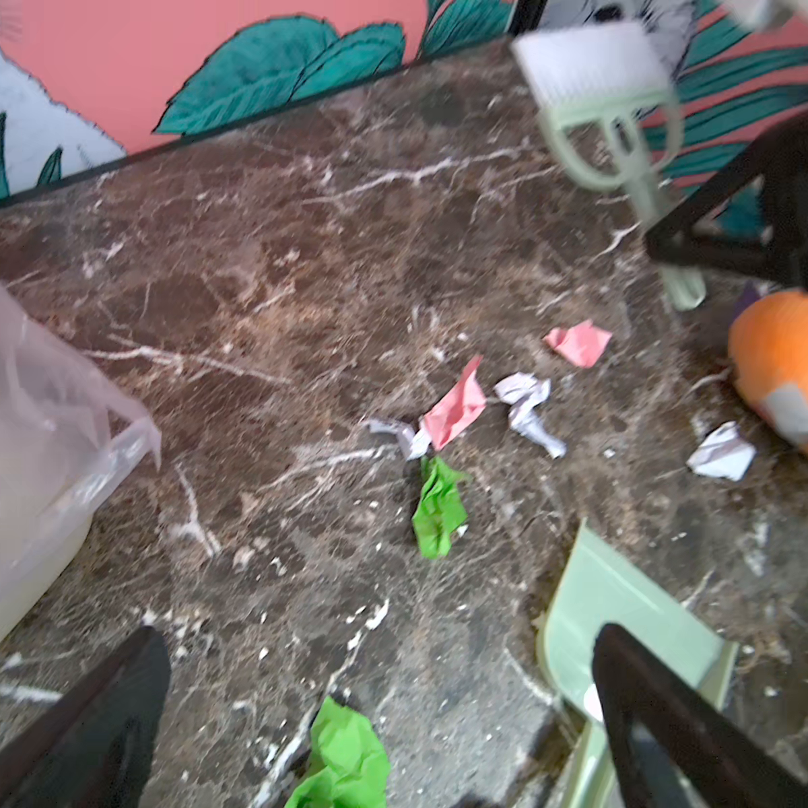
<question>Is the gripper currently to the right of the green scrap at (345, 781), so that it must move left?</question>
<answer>yes</answer>
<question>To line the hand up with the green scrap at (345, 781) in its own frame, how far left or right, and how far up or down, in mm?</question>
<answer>The in-plane displacement from the gripper axis to the green scrap at (345, 781) amounts to 16 millimeters left and 226 millimeters down.</answer>
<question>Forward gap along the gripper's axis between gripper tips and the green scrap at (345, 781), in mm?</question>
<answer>It's 82 millimeters.</answer>
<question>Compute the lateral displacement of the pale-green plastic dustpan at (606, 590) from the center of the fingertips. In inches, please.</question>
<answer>For the pale-green plastic dustpan at (606, 590): 7.0 inches right.</answer>
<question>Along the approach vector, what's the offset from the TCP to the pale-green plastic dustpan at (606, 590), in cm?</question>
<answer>Around 17.9 centimeters to go.</answer>
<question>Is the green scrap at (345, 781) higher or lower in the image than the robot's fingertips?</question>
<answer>In the image, the green scrap at (345, 781) appears lower than the robot's fingertips.</answer>
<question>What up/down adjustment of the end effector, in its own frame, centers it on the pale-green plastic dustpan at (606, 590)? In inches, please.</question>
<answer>The up/down offset of the pale-green plastic dustpan at (606, 590) from the tool axis, in the end effector's frame, is 7.5 inches down.</answer>
